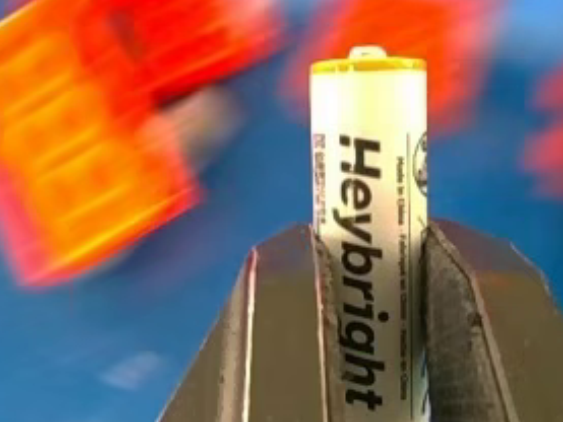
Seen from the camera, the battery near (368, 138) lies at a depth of 9.2 cm.
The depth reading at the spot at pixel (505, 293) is 7.6 cm.
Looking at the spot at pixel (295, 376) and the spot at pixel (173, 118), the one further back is the spot at pixel (173, 118).
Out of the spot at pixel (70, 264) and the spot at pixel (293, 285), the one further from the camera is the spot at pixel (70, 264).
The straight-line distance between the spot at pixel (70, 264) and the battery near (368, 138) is 11.4 cm.
